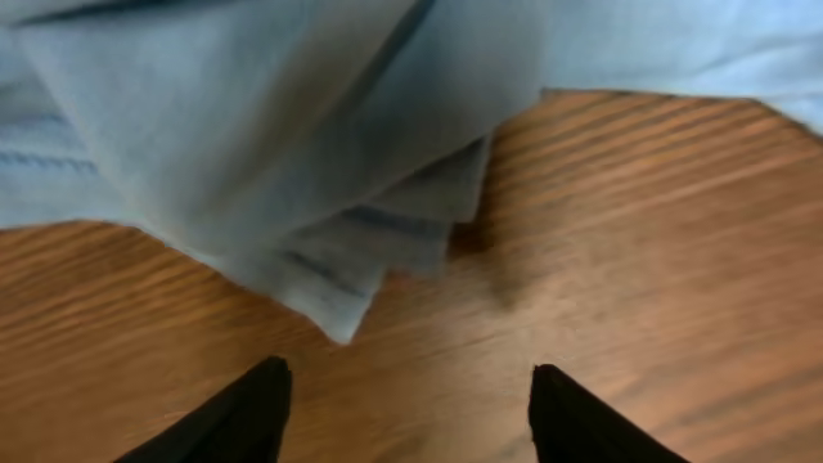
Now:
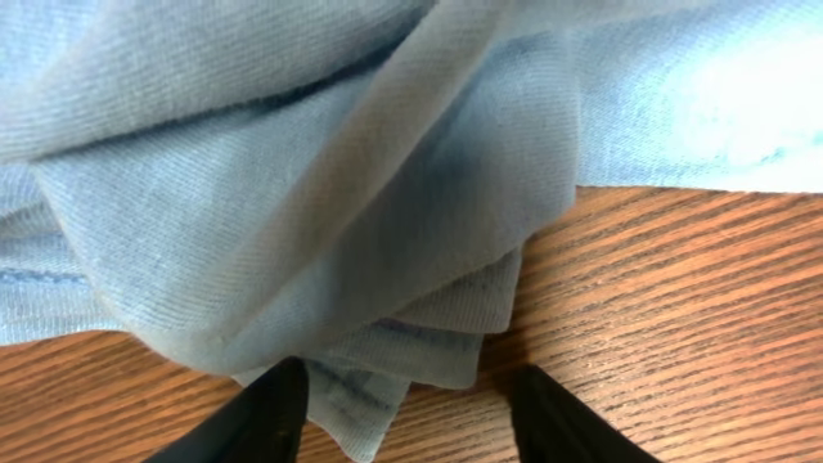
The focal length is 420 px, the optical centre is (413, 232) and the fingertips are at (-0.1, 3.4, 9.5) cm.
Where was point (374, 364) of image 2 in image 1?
[352, 252]
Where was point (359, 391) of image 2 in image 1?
[337, 281]
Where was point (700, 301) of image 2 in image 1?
[644, 200]
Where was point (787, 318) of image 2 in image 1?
[715, 217]
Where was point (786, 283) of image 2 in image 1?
[718, 185]
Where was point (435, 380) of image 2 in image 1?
[407, 269]
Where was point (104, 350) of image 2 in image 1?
[90, 245]
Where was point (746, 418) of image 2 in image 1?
[673, 304]
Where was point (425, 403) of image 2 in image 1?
[397, 293]
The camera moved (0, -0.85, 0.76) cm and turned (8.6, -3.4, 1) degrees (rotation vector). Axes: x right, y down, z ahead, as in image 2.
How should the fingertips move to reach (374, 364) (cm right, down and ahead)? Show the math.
Match in image 1: (352, 252)
Lens distortion: small
Corrected for the turn = (352, 252) rotated by (-8.6, 3.4, -1) degrees = (377, 317)
Parallax in y = 317 - 364 = -47 px
Pixels from centre = 317 - 232 = 85 px
Depth = (focal length · move down - pixels from centre · move ahead) / parallax = (420 · (-0.85) - 85 · 0.76) / (-47) = (-357 - 64.6) / (-47) = -421.6 / (-47) = 9.0 cm
Right of the camera = (x - centre x) · depth / focal length = (374 - 413) · 9.0 / 420 = -0.8 cm
Down from the camera = (y - centre y) · depth / focal length = (364 - 232) · 9.0 / 420 = 2.8 cm
Offset = (right, down, depth) - fingertips = (-0.8, 2.8, 9.0) - (-0.1, 3.4, 9.5) = (-0.7, -0.6, -0.5) cm
Between the fingers? yes
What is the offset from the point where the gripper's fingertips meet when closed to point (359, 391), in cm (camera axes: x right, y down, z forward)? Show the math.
Match in image 1: (337, 281)
Lens distortion: small
Corrected for the turn = (337, 281) rotated by (-8.6, 3.4, -1) degrees = (362, 347)
Parallax in y = 347 - 391 = -44 px
Pixels from centre = 347 - 232 = 115 px
Depth = (focal length · move down - pixels from centre · move ahead) / parallax = (420 · (-0.85) - 115 · 0.76) / (-44) = (-357 - 87.4) / (-44) = -444.4 / (-44) = 10.1 cm
Right of the camera = (x - centre x) · depth / focal length = (359 - 413) · 10.1 / 420 = -1.3 cm
Down from the camera = (y - centre y) · depth / focal length = (391 - 232) · 10.1 / 420 = 3.8 cm
Offset = (right, down, depth) - fingertips = (-1.3, 3.8, 10.1) - (-0.1, 3.4, 9.5) = (-1.2, 0.4, 0.6) cm
Between the fingers? yes
